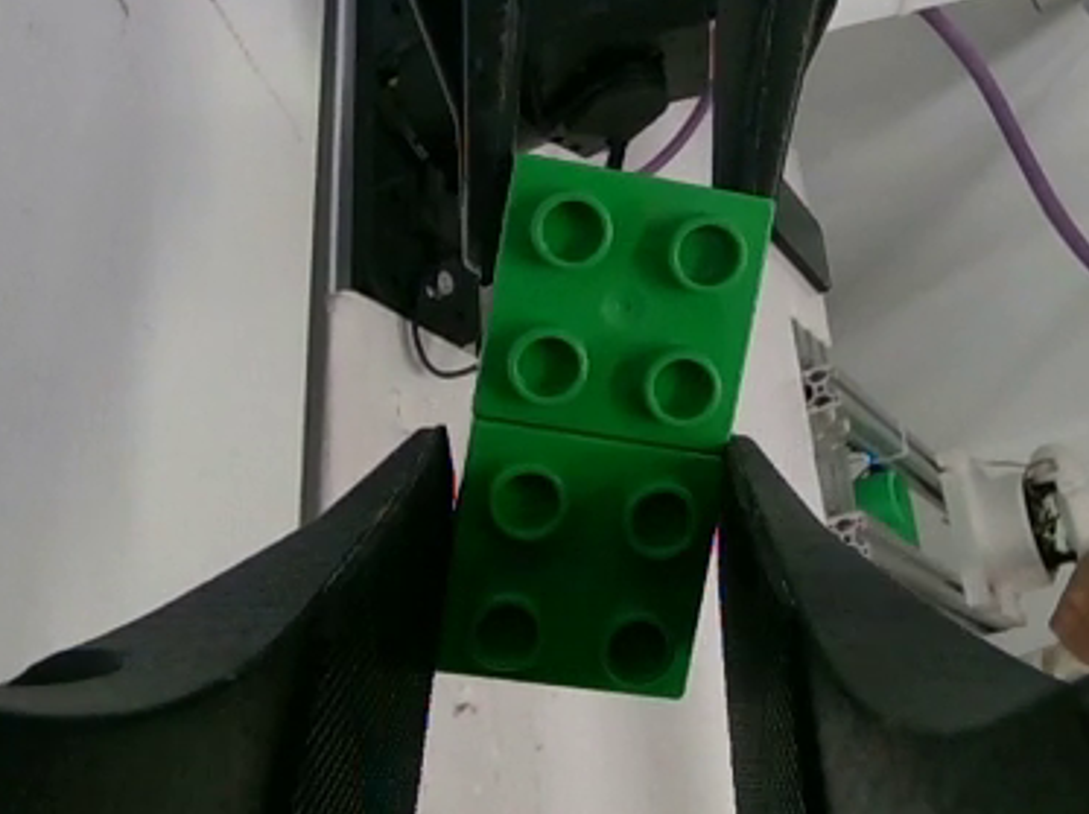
the green brick at (585, 532) depth (from camera) (centimetres): 13.7
width of the green brick at (585, 532) (centimetres): 3.0
